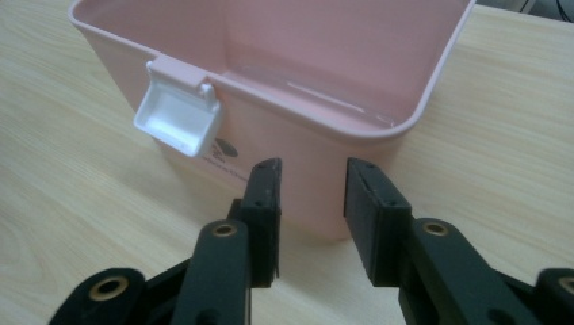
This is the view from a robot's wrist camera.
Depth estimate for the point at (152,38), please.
23.8 cm

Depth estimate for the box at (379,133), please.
10.1 cm

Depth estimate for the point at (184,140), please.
15.0 cm

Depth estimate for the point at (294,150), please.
14.9 cm

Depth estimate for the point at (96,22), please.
19.7 cm

